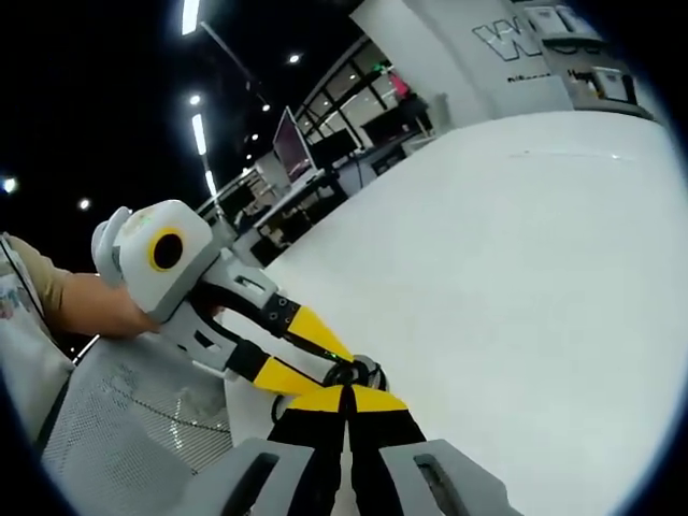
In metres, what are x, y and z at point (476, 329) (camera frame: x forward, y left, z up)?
(0.129, -0.085, -0.037)

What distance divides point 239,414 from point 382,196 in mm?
480

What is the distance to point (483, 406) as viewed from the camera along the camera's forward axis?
0.088 metres

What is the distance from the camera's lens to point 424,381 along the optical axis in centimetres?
12.3

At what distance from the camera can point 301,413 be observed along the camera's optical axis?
0.072 m

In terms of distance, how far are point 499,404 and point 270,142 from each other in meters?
4.782

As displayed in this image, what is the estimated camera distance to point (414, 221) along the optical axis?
298 mm

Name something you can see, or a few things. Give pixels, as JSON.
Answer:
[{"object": "black rubber ring", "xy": [361, 373]}]

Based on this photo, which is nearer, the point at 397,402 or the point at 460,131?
the point at 397,402

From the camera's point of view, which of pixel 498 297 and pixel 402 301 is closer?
pixel 498 297

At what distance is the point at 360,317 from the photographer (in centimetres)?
20.7

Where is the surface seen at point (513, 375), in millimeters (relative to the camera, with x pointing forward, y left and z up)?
(90, -91, -56)

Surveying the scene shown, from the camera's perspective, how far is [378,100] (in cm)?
251.7

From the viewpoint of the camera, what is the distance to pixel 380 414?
0.074 meters

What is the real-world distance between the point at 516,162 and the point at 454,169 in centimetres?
14.1

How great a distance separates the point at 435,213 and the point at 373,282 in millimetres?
137

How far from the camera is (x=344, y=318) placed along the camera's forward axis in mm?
219

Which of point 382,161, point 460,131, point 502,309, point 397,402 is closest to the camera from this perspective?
point 397,402
